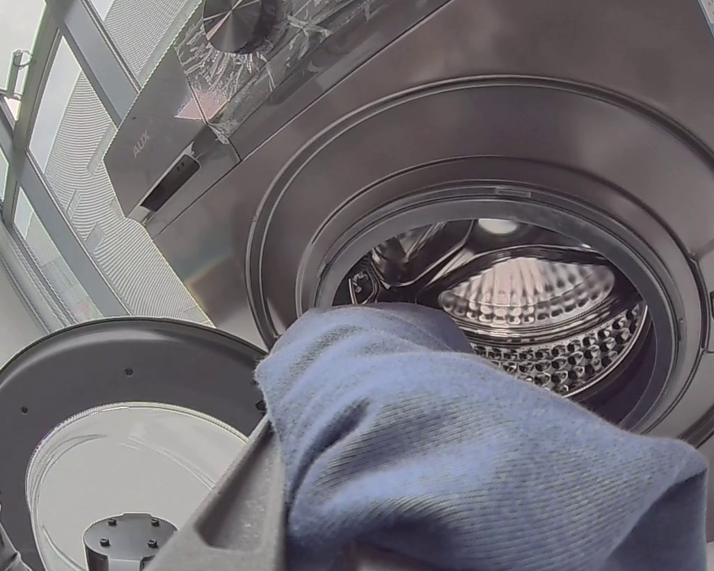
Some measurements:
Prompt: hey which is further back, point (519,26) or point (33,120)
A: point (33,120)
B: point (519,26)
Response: A

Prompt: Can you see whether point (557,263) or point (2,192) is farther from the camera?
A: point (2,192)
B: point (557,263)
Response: A

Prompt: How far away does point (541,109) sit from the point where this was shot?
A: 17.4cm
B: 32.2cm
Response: A

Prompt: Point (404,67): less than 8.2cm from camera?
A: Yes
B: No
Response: B

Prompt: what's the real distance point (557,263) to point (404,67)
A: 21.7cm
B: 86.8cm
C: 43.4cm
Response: C

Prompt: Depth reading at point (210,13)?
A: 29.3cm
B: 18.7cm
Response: B

